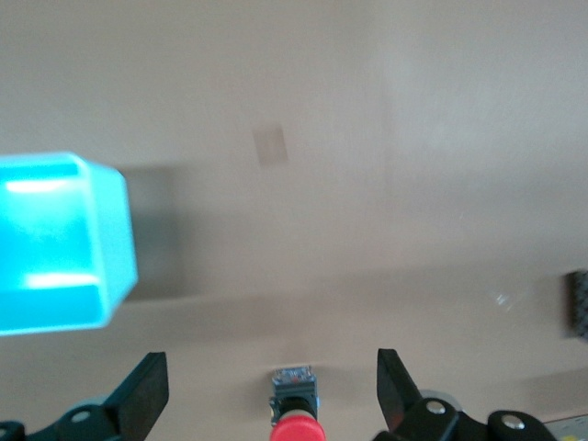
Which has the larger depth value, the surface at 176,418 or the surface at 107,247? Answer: the surface at 176,418
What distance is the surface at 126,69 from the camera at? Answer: roughly 0.270 metres
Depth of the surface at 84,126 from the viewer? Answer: roughly 0.273 metres
